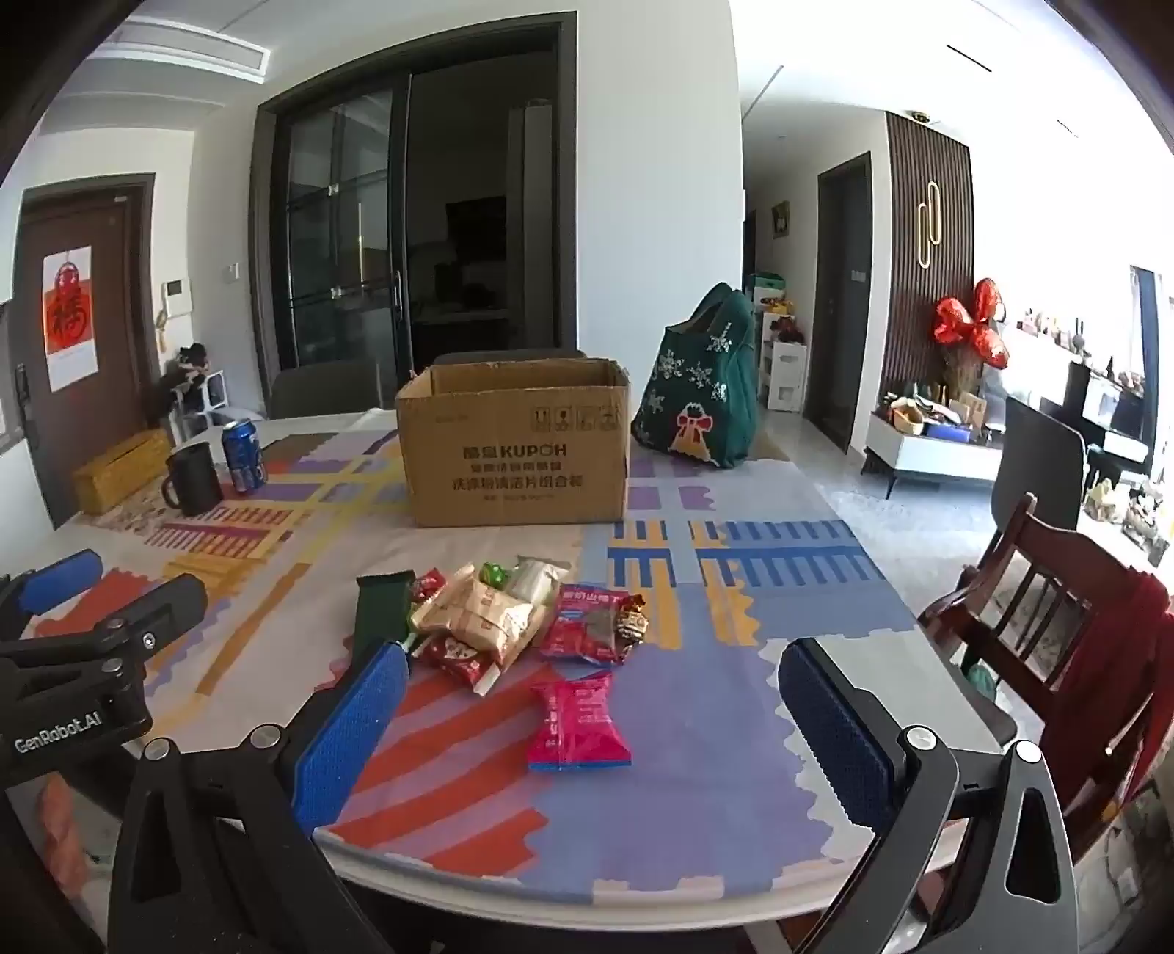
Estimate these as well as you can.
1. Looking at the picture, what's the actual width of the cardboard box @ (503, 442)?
22.6 centimetres
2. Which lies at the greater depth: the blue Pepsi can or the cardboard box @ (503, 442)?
the blue Pepsi can
